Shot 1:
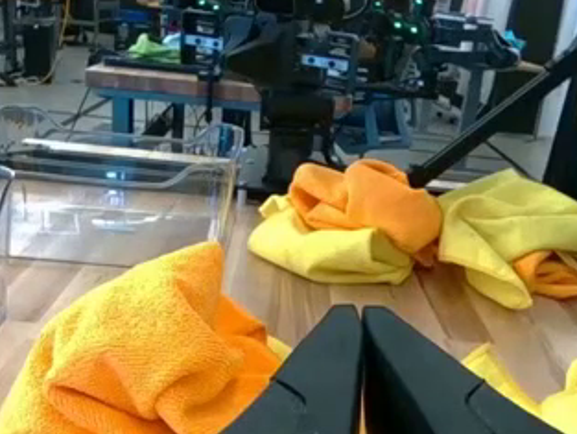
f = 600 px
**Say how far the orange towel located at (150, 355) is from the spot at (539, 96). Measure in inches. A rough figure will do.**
24

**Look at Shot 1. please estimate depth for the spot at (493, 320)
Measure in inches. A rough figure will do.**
20

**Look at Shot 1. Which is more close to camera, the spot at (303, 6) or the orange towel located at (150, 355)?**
orange towel located at (150, 355)

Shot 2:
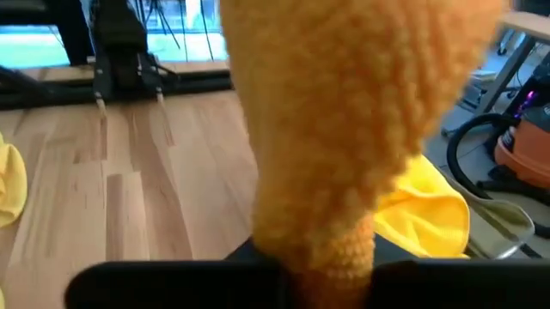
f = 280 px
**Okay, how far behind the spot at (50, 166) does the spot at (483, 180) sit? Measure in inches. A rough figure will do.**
60

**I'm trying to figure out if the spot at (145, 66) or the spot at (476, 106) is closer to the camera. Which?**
spot at (145, 66)

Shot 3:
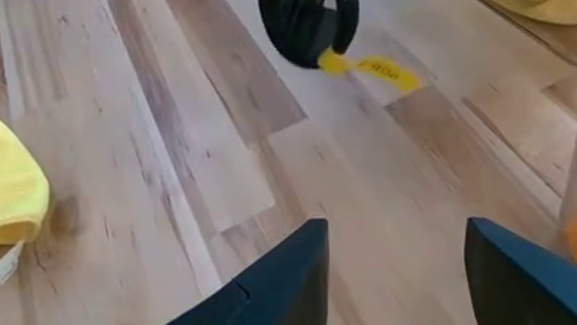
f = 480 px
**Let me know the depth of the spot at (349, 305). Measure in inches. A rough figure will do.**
9

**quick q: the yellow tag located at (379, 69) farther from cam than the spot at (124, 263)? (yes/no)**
yes

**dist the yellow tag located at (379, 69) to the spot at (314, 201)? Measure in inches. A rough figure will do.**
4

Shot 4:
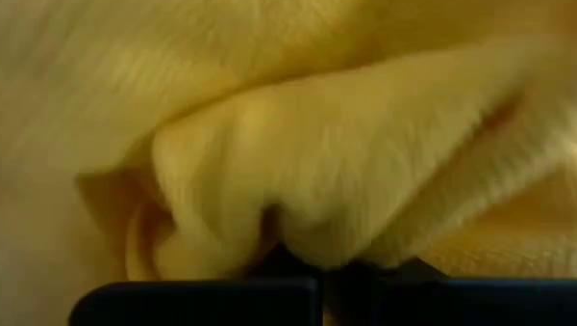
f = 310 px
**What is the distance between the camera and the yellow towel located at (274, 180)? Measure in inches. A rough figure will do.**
3

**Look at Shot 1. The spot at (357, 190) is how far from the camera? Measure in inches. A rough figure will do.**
23

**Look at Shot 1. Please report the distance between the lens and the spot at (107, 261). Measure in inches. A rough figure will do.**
22

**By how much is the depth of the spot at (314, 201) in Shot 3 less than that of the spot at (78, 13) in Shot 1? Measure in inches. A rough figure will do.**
167

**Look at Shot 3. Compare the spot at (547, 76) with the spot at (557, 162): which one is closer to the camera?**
spot at (557, 162)

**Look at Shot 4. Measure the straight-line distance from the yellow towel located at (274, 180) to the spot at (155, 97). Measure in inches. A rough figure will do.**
2

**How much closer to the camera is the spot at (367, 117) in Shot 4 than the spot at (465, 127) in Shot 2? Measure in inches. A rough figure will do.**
83

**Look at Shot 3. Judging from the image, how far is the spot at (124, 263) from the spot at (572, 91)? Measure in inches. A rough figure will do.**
11

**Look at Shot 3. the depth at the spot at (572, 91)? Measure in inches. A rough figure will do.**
11

